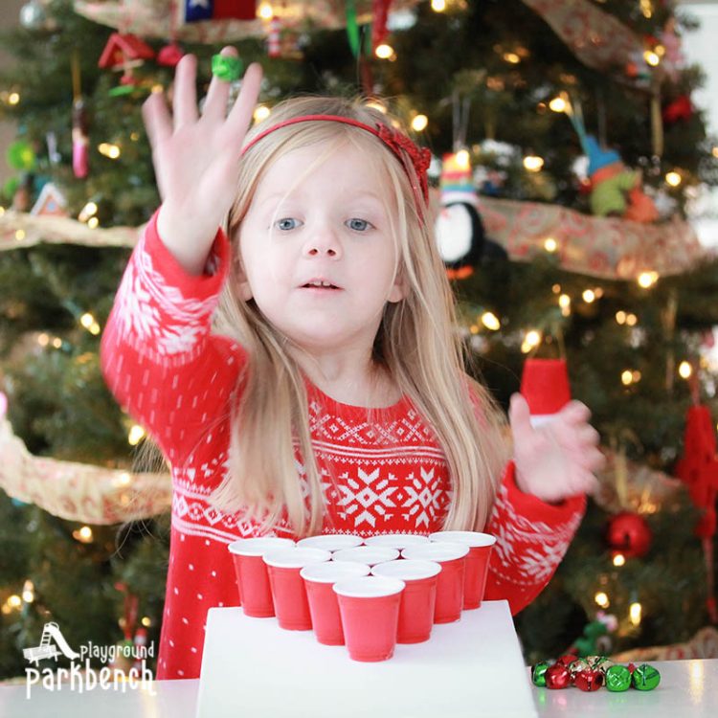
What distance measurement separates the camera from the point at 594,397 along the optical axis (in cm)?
208

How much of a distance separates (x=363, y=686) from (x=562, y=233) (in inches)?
66.7

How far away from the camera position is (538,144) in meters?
2.28

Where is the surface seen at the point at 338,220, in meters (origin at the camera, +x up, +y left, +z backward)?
(0.14, 0.02, -0.96)

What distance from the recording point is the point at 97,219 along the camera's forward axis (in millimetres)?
2189

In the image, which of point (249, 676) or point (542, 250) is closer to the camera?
point (249, 676)

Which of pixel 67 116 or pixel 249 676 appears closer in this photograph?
pixel 249 676

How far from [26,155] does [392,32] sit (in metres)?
0.96

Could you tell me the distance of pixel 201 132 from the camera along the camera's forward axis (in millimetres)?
755

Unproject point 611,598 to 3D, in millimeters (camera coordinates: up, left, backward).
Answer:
(-542, -570, -2117)

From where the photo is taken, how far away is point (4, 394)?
2260mm

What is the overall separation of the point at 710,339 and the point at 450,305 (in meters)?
1.67

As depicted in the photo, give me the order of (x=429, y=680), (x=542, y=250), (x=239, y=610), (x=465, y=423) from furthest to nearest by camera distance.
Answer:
1. (x=542, y=250)
2. (x=465, y=423)
3. (x=239, y=610)
4. (x=429, y=680)

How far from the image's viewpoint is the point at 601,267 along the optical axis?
2199mm

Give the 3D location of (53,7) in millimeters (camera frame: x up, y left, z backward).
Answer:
(841, 731, -2240)

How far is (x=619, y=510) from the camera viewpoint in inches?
88.0

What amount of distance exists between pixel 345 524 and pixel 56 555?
1.43m

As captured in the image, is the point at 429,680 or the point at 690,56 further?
the point at 690,56

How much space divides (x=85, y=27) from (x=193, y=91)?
5.46 feet

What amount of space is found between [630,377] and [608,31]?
2.78ft

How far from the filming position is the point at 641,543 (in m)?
2.19

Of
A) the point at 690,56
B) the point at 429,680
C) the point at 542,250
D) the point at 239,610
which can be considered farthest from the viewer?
the point at 690,56

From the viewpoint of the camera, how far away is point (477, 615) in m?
0.74
